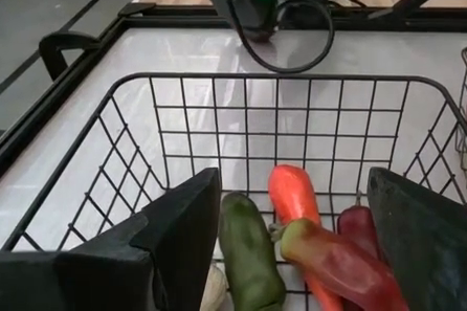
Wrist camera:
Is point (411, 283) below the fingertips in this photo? Yes.
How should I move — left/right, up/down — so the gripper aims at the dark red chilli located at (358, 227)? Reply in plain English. 69 mm right and 120 mm down in the tool frame.
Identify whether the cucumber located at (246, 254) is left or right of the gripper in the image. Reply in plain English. Pretty sure it's left.
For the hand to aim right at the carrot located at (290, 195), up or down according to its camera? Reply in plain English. Shift down.
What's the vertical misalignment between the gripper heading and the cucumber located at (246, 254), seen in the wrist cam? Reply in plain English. Roughly 131 mm down.
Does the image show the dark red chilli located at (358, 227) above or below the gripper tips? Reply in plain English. In the image, the dark red chilli located at (358, 227) is below the gripper tips.
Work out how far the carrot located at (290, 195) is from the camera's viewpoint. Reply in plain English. The depth is 305 mm.
